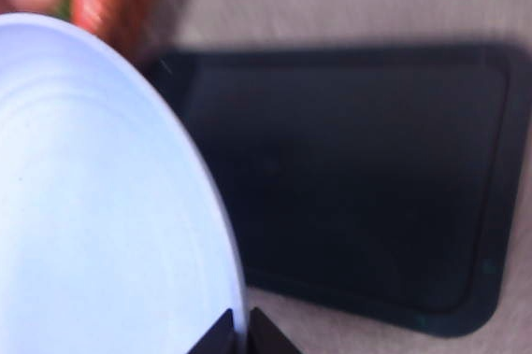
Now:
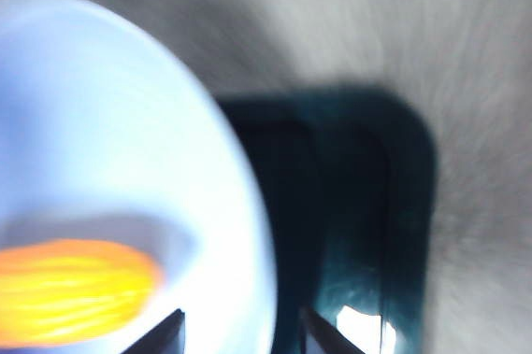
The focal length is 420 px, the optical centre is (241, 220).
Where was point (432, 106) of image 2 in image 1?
out of view
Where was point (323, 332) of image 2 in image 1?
on the gripper
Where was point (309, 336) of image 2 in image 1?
on the gripper
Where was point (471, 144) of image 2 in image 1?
out of view
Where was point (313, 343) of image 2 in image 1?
on the gripper
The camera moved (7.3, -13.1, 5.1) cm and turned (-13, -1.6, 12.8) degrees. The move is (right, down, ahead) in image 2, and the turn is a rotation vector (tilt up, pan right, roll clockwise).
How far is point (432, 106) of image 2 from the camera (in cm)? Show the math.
Match in image 1: out of view, so can't triangulate
Depth by eye ≈ 13.0 cm
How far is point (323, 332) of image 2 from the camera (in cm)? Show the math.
Match in image 1: it moves with the camera, so can't triangulate
Depth by eye ≈ 10.2 cm
